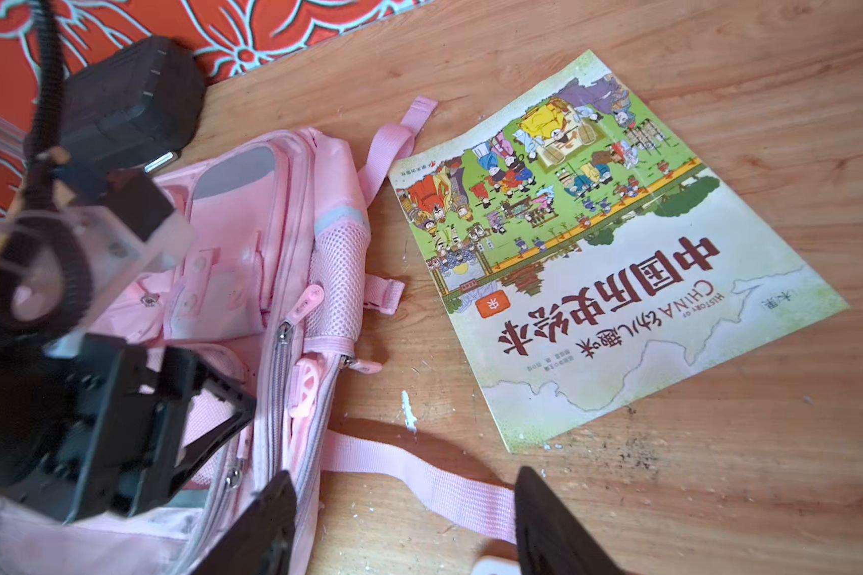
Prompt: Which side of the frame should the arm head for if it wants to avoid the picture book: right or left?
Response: Left.

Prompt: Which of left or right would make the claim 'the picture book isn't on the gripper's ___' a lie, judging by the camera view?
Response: Right.

